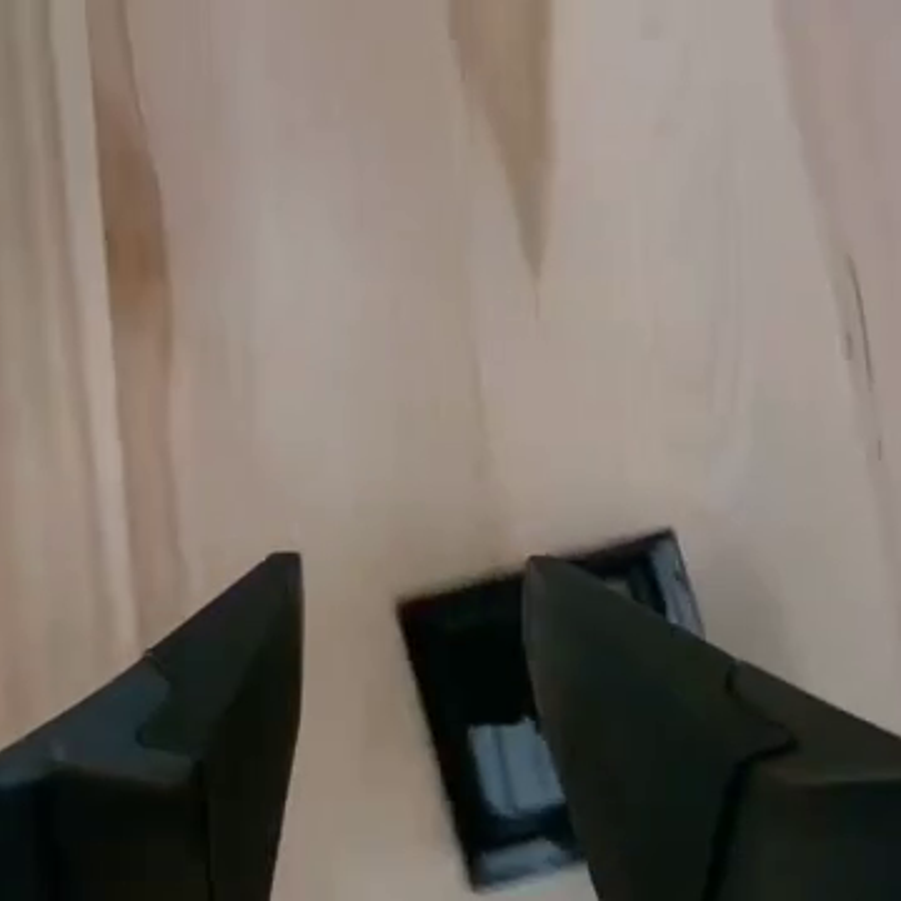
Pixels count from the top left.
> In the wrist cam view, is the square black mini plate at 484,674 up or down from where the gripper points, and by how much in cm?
down: 5.6
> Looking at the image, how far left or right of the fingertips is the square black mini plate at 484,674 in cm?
right: 2.0
